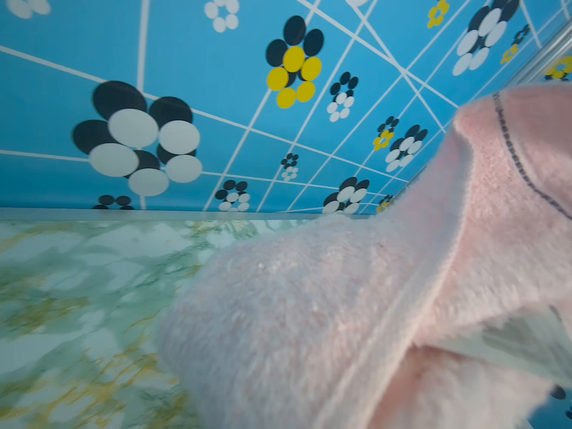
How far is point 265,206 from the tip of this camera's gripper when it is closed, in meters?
0.471

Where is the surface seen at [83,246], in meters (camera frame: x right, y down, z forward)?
(-0.270, 0.039, 0.323)

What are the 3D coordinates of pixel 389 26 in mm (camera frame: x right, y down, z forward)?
(157, -268, 351)

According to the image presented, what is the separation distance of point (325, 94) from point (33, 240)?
1.481 feet

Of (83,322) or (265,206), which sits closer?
(83,322)

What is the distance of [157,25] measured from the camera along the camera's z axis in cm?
24.0

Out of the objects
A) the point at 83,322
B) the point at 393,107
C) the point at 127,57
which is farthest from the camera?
the point at 393,107

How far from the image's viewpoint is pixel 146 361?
28.5cm

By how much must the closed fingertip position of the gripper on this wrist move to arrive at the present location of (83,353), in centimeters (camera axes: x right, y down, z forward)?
(-21.6, 9.2, 16.5)

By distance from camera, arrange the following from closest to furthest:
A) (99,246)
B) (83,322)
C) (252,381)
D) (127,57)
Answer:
(252,381)
(127,57)
(83,322)
(99,246)

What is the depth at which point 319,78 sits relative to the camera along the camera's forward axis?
0.373 m

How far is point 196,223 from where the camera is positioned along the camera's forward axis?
440mm

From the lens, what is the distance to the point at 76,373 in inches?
9.95

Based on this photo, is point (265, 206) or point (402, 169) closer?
point (265, 206)

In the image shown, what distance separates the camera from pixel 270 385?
67mm

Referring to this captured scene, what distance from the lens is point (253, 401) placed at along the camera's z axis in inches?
2.66

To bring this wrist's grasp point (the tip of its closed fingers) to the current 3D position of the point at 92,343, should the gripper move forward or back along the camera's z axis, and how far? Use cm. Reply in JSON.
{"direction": "forward", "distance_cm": 17.4}

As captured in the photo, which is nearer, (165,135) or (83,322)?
(83,322)

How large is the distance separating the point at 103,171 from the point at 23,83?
0.408 ft

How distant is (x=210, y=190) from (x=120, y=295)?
212mm

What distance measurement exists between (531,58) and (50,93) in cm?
89.5

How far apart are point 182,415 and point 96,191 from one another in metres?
0.304

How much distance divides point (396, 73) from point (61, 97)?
1.608ft

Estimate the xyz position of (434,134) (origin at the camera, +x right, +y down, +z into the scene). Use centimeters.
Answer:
(39.1, -19.7, 62.3)

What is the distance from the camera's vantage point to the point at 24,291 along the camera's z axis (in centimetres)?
27.0

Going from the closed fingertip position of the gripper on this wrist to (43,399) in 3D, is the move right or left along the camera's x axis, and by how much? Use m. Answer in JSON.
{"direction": "left", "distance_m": 0.224}

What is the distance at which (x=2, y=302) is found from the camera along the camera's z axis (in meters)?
0.257
